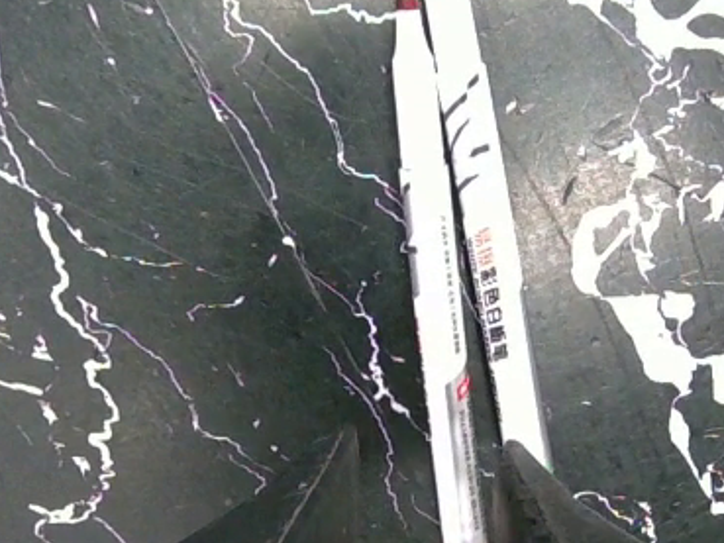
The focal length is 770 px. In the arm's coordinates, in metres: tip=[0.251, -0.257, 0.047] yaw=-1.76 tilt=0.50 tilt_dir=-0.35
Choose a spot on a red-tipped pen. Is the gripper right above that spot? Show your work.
Red-tipped pen: at (409, 2)
Where the gripper would land: (413, 382)
Offset right in the image ≈ 0.000 m
Offset up in the image ≈ 0.080 m
Image right, in the arm's axes = (cos(yaw), sin(yaw)) = (cos(-1.76), sin(-1.76)) = (-0.188, -0.982)
Image up, in the arm's axes = (-sin(yaw), cos(yaw)) = (0.982, -0.188)
Move = offset right × image right + offset up × image up = 0.000 × (-0.188, -0.982) + 0.080 × (0.982, -0.188) = (0.079, -0.015) m
New position = tip + move = (0.251, -0.257) + (0.079, -0.015) = (0.330, -0.272) m
Length of the move = √(0.079² + (-0.015)²) = 0.080 m
Lined up (within 0.02 m)? 0.080 ≥ 0.02, so no
